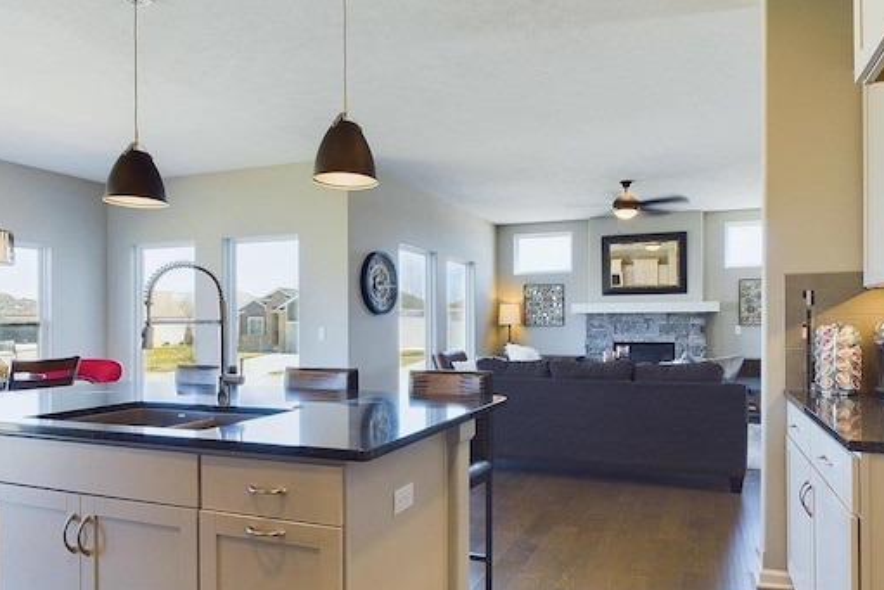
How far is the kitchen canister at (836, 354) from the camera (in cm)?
257.6
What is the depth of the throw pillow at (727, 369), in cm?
617.2
